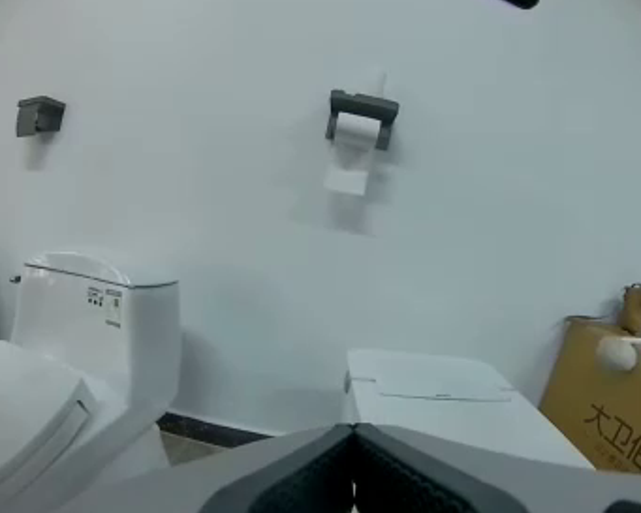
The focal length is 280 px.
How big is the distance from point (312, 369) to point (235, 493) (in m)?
0.774

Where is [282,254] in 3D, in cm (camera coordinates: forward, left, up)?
(76.6, 10.1, 0.6)

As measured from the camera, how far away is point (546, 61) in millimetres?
655

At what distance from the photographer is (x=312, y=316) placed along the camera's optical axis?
77.3 cm

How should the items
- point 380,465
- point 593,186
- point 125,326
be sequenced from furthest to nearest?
point 593,186 > point 125,326 > point 380,465

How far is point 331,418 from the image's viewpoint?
2.597 feet

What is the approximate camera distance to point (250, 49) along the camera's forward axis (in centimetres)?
73.1

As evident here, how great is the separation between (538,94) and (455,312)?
72.1 cm

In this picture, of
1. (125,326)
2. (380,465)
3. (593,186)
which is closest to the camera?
(380,465)

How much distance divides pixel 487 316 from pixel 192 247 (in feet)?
2.876

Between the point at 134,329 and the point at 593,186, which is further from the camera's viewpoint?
the point at 593,186

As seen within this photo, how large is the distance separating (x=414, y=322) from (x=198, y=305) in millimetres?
624

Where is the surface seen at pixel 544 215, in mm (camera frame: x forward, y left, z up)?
(699, -656, 141)

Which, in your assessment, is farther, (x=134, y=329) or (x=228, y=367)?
(x=228, y=367)

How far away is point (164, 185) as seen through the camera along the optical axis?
778 millimetres

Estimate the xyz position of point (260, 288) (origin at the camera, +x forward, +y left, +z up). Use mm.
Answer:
(778, 167, -86)

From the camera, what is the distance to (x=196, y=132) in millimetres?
760

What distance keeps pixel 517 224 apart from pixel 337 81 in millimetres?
642

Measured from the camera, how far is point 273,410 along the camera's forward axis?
2.641 ft

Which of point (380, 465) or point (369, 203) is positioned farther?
point (369, 203)

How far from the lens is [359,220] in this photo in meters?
0.745

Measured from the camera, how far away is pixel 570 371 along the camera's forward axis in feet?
2.103

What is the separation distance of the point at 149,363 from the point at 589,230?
4.121 ft
